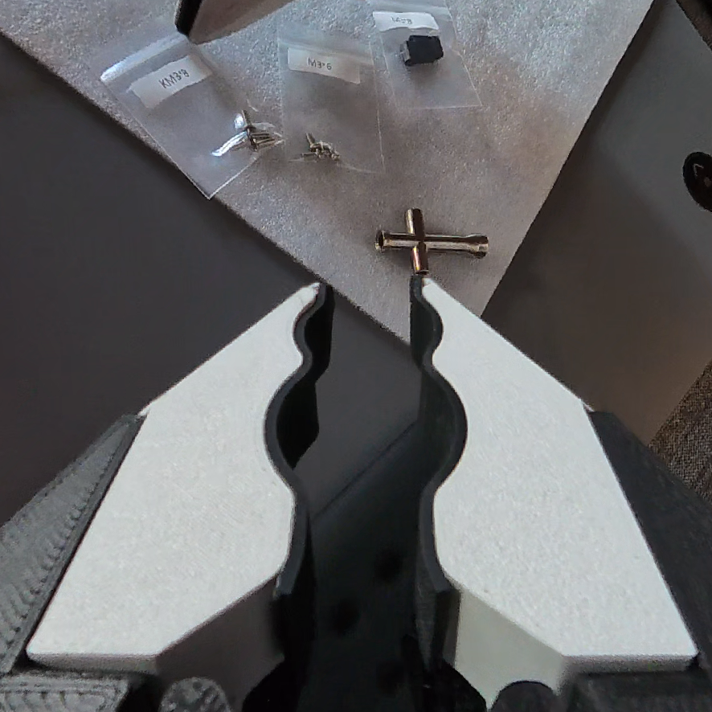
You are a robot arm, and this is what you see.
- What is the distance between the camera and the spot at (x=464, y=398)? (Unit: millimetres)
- Approximately 97 mm.
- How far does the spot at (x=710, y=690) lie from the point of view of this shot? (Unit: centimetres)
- I'd estimate 6.0 cm.
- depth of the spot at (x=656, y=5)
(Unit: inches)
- About 14.1 in.
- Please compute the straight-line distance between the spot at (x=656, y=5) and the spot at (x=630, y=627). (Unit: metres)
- Looks like 0.397 m.
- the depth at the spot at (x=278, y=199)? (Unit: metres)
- It's 0.240 m away.
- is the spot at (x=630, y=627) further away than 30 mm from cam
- Yes.
